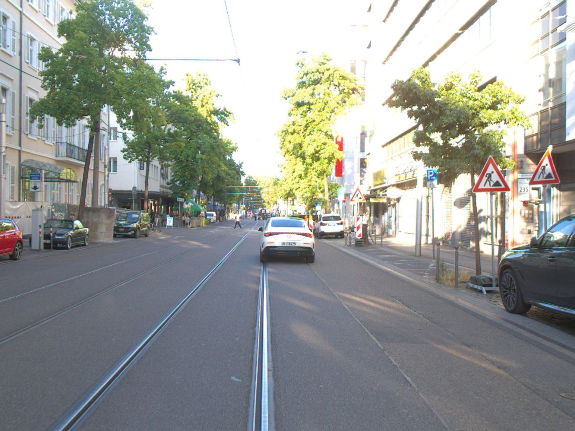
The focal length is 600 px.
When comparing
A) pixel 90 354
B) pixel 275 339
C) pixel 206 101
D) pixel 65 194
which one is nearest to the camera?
pixel 90 354

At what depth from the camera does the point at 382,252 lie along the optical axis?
25.8 metres

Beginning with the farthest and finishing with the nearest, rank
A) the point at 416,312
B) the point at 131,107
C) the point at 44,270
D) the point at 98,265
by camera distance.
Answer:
the point at 131,107
the point at 98,265
the point at 44,270
the point at 416,312

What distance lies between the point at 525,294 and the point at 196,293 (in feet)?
19.6

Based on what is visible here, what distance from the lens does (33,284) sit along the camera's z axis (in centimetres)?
1291

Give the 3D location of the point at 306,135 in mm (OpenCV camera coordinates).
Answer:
(1658, -6892, 54021)

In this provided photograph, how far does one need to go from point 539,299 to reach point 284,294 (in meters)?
4.52

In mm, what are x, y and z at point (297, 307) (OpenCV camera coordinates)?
(162, 1471, 10093)

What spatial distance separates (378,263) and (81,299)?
11916 mm

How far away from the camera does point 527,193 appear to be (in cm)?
2161

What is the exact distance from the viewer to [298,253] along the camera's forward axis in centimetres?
1888

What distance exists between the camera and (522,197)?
21.9 m

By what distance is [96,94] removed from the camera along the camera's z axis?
3016 cm

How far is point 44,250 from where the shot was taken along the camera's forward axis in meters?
25.1

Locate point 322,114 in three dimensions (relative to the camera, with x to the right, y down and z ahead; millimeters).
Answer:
(2893, -8010, 50193)

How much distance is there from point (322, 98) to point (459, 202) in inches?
914

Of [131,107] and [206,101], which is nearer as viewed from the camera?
[131,107]

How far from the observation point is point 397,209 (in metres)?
42.6

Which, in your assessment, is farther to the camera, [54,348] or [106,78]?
[106,78]

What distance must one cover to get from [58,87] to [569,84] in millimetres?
25197

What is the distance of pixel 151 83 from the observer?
30.3 m

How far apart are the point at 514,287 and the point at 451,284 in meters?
3.70
